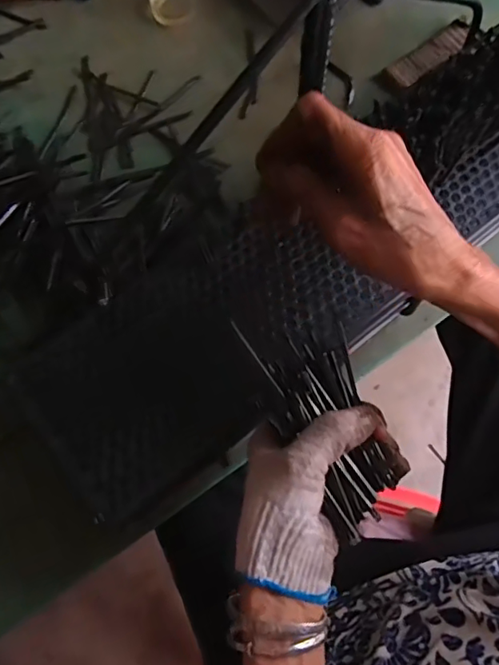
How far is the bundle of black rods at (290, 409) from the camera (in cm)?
34.0
